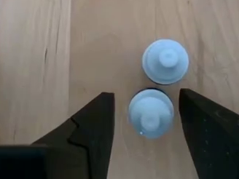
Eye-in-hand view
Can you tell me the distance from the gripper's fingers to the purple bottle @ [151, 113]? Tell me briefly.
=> About 3.1 centimetres from the purple bottle @ [151, 113].
